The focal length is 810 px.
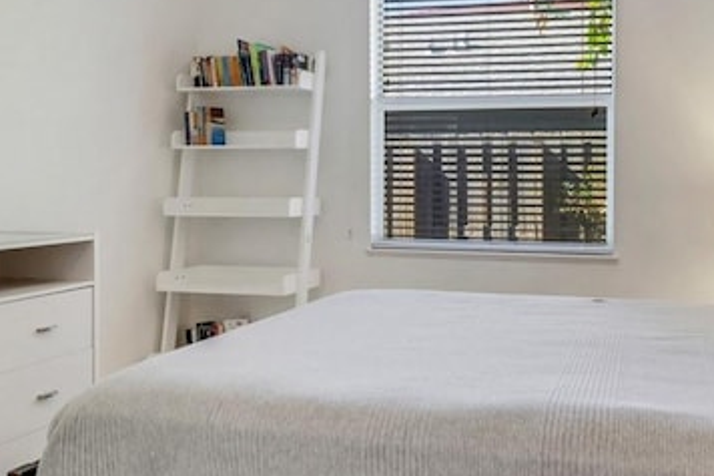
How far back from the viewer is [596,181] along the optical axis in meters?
3.56

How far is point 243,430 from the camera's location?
144 centimetres

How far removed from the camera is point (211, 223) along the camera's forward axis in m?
4.12

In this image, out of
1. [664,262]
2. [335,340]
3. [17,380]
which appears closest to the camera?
[335,340]

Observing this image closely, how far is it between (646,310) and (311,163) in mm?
1791

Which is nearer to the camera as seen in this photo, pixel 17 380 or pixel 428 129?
pixel 17 380

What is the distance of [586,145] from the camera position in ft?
11.7

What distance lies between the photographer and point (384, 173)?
3914mm

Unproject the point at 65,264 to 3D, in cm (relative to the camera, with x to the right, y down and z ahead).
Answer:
(-97, 9, 280)

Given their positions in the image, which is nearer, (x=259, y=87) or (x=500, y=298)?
(x=500, y=298)

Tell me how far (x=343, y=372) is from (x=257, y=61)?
7.84 ft

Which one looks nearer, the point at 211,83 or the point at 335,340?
the point at 335,340

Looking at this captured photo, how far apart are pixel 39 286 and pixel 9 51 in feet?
2.93

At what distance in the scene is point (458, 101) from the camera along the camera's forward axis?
377 centimetres

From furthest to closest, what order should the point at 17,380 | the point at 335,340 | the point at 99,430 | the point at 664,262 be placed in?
the point at 664,262, the point at 17,380, the point at 335,340, the point at 99,430

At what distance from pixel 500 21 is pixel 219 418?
273cm

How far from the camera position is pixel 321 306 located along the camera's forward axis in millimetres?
2515

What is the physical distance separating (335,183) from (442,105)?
632mm

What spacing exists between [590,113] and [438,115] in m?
0.71

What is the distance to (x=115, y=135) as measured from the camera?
11.7 ft

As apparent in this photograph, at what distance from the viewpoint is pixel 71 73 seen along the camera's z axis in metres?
3.30

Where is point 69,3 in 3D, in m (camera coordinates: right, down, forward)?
(-1.12, -0.92, 3.27)

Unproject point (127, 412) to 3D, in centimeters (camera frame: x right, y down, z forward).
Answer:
(-42, 32, 153)
